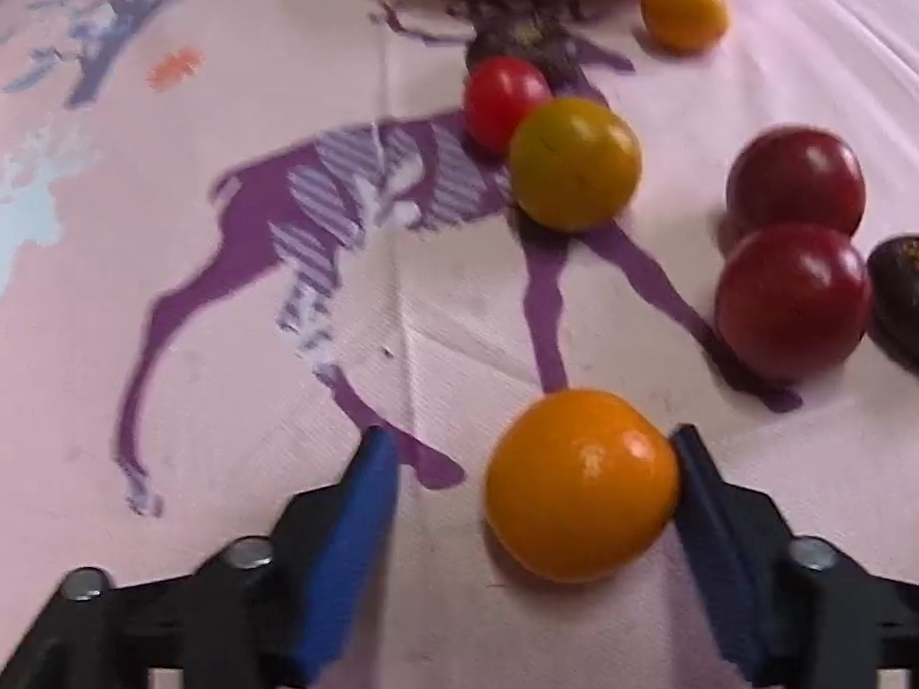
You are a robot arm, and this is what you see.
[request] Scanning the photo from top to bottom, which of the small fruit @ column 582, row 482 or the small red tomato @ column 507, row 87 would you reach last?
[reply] the small fruit
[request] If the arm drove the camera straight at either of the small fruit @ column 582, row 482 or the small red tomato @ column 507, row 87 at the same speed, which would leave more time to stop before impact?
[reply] the small red tomato
